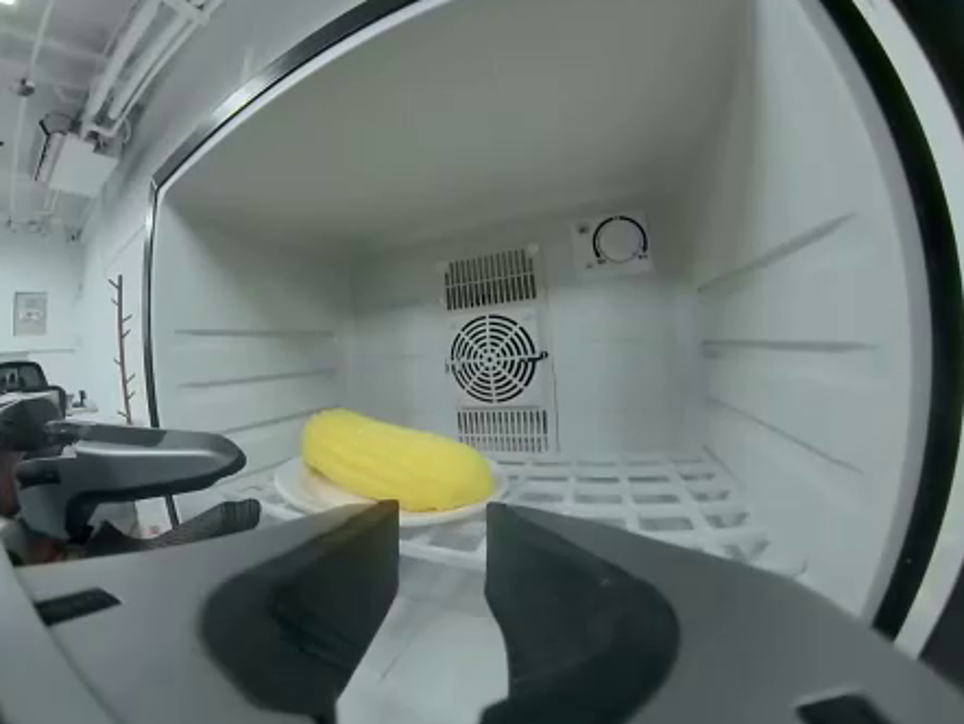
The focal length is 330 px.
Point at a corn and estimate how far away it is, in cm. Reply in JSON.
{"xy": [378, 461], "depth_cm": 17.9}
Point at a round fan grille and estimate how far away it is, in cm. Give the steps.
Location: (493, 356)
Edge pixels: (463, 389), (525, 327)
Apparent size = √((525 - 463)² + (389 - 327)²) = 88 px
True size ≈ 8.3 cm
Distance = focal length · true size / apparent size = 330 · 8.3 / 88 = 31.1 cm
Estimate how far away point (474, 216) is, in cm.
29.9
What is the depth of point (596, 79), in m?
0.133
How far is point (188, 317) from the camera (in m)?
0.215
